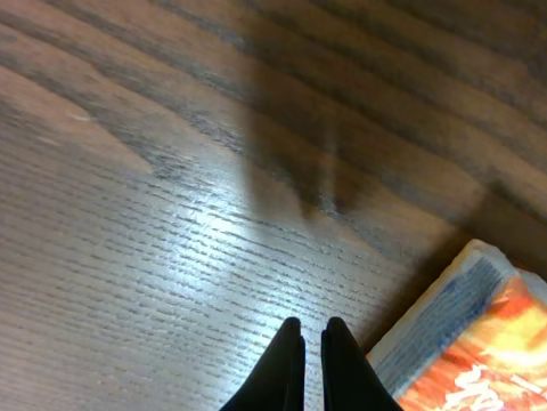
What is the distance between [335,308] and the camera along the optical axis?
129 mm

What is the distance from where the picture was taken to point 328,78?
103 millimetres

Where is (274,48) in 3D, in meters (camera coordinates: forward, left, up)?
(0.102, 0.000, 0.043)

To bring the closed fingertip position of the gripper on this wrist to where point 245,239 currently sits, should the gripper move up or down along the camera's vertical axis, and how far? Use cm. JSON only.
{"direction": "up", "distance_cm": 2.3}

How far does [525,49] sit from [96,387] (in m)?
0.19

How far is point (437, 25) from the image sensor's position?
96 mm

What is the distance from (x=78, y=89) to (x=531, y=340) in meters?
0.14

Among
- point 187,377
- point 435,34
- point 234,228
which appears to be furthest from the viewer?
point 187,377

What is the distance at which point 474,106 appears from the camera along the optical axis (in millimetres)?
102

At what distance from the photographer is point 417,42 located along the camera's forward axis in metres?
0.10

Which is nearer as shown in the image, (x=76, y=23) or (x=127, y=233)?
(x=76, y=23)

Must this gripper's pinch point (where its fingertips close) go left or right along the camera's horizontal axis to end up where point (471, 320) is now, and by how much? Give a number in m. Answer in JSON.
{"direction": "right", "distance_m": 0.045}

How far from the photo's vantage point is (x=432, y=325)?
0.11 meters

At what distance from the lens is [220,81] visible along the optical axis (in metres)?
0.11

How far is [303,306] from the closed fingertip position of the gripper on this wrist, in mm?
35

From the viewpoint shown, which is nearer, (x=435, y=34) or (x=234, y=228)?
(x=435, y=34)

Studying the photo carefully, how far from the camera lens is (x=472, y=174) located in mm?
109

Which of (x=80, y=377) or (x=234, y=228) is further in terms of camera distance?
(x=80, y=377)

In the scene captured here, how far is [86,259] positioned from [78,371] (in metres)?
0.05

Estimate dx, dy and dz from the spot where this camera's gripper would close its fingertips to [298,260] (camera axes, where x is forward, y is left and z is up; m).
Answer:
(0.029, 0.001, 0.015)

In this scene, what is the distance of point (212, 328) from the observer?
13.6 centimetres

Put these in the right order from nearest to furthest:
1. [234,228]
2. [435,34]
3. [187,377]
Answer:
[435,34] < [234,228] < [187,377]

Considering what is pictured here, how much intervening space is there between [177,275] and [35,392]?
0.262ft

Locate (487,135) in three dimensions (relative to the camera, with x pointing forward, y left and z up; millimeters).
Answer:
(105, -64, 21)

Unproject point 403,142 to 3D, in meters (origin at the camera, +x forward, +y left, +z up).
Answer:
(0.107, -0.039, 0.019)

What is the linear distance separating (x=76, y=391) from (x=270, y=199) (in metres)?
0.11
